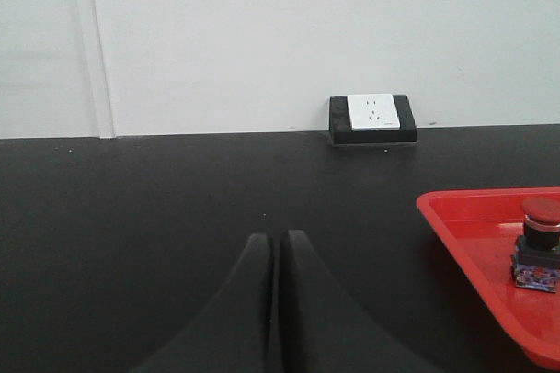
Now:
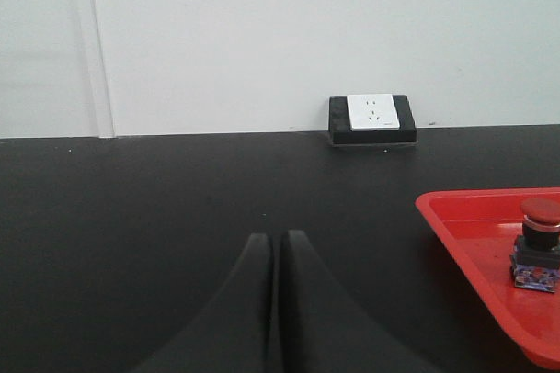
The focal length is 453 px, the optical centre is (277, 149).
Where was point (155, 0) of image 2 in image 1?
[155, 0]
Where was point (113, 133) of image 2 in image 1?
[113, 133]
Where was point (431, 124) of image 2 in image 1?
[432, 124]
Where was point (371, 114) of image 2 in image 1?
[372, 114]
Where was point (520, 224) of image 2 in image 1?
[520, 224]
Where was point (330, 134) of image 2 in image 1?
[330, 134]
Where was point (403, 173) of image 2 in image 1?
[403, 173]
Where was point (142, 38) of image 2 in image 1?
[142, 38]
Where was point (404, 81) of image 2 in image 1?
[404, 81]
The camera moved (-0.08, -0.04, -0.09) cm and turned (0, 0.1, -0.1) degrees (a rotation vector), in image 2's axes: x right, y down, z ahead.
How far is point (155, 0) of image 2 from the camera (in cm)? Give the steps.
Same point in image 1: (155, 0)
Lens distortion: small
With the camera's turn undone = (155, 0) rotated by (0, -0.1, 0.1) degrees = (154, 0)
Shift in x = 154 - 155 = -1 px, too small to triangulate
Depth by eye: about 80.9 cm
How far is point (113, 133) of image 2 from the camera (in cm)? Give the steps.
Same point in image 1: (113, 133)
Lens distortion: small
With the camera's turn undone = (113, 133) rotated by (0, -0.1, 0.1) degrees = (112, 133)
Shift in x = 112 - 113 = -1 px, too small to triangulate
Depth by eye: about 88.6 cm
